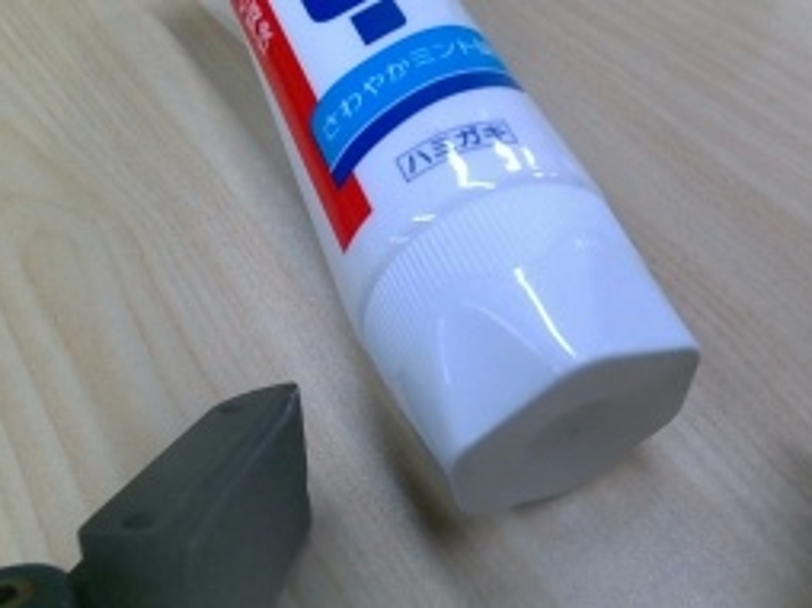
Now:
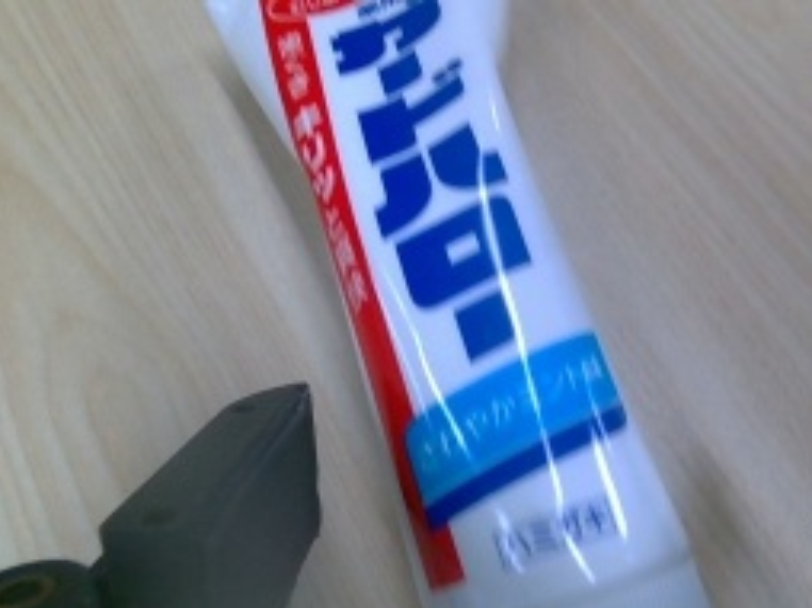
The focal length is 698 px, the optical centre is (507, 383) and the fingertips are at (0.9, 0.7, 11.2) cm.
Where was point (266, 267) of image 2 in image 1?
[205, 143]
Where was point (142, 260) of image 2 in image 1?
[84, 147]
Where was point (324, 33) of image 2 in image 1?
out of view
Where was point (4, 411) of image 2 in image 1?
out of view
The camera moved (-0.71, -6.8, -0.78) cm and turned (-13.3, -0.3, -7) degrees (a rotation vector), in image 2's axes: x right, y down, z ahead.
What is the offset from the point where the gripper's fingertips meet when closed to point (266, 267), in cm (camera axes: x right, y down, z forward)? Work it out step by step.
In image 1: (205, 143)
Lens distortion: small
Corrected for the turn = (205, 143) rotated by (13.3, 0.3, 7) degrees = (218, -98)
Parallax in y = -98 - 267 = -365 px
Pixels from centre = -98 - 383 = -481 px
Depth = (focal length * move down - pixels from centre * move ahead) / parallax = (698 * (-6.8) - (-481) * (-0.78)) / (-365) = (-4746.4 - 375.18) / (-365) = -5121.58 / (-365) = 14.0 cm
Right of the camera = (x - centre x) * depth / focal length = (266 - 507) * 14.0 / 698 = -4.8 cm
Down from the camera = (y - centre y) * depth / focal length = (267 - 383) * 14.0 / 698 = -2.3 cm
Offset = (right, down, depth) - fingertips = (-4.8, -2.3, 14.0) - (0.9, 0.7, 11.2) = (-5.7, -3.0, 2.8) cm
Would closing now pinch that exact spot? no
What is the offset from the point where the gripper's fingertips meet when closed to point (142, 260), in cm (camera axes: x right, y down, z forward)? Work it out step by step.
In image 1: (84, 147)
Lens distortion: small
Corrected for the turn = (84, 147) rotated by (13.3, 0.3, 7) degrees = (82, -110)
Parallax in y = -110 - 260 = -370 px
Pixels from centre = -110 - 383 = -493 px
Depth = (focal length * move down - pixels from centre * move ahead) / parallax = (698 * (-6.8) - (-493) * (-0.78)) / (-370) = (-4746.4 - 384.54) / (-370) = -5130.94 / (-370) = 13.9 cm
Right of the camera = (x - centre x) * depth / focal length = (142 - 507) * 13.9 / 698 = -7.3 cm
Down from the camera = (y - centre y) * depth / focal length = (260 - 383) * 13.9 / 698 = -2.4 cm
Offset = (right, down, depth) - fingertips = (-7.3, -2.4, 13.9) - (0.9, 0.7, 11.2) = (-8.2, -3.1, 2.7) cm
Would closing now pinch that exact spot? no
